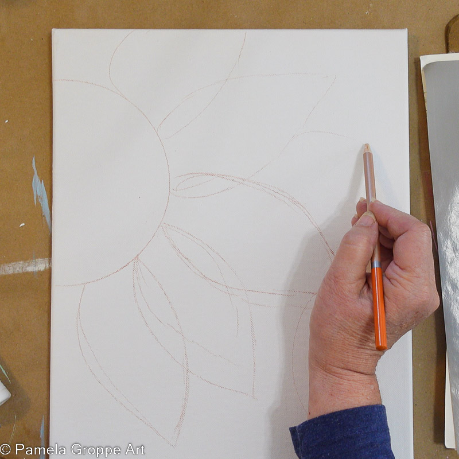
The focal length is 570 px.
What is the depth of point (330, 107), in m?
0.567
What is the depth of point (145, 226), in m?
0.568
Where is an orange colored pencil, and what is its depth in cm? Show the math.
Location: (375, 257)
Endpoints: (366, 143), (382, 350)
Apparent size = sqrt((382 - 366)**2 + (350 - 143)**2) = 208 px
Physical size ~ 17.3 cm
Depth = focal length * physical size / apparent size = 570 * 17.3 / 208 = 47.4 cm
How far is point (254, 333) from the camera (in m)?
0.556
